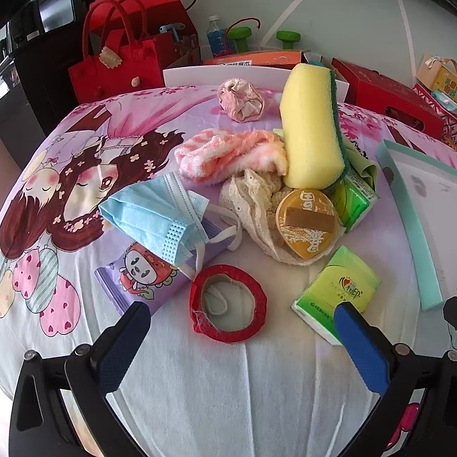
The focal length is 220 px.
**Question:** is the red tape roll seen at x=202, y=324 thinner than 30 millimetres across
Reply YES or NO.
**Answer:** NO

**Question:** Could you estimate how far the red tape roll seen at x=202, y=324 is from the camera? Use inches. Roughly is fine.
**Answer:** 5

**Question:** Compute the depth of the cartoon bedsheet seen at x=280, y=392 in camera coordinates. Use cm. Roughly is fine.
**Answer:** 12

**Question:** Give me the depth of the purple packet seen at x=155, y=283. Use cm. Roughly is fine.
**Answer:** 14

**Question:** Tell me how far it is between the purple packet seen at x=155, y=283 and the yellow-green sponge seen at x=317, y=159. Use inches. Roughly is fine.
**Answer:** 5

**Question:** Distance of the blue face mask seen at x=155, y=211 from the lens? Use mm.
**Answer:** 134

